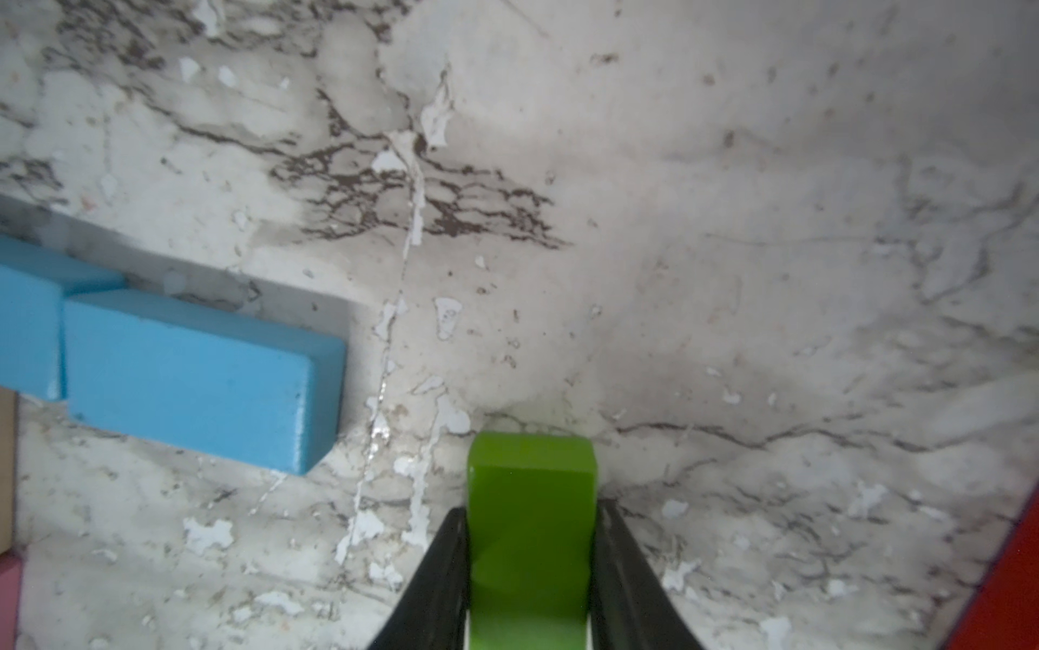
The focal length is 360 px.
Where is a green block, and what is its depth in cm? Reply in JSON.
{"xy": [532, 475], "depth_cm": 8.1}
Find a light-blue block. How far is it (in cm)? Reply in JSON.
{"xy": [185, 375], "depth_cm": 8.2}
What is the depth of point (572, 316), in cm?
8.9
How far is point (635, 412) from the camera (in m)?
0.093
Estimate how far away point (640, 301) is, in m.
0.088
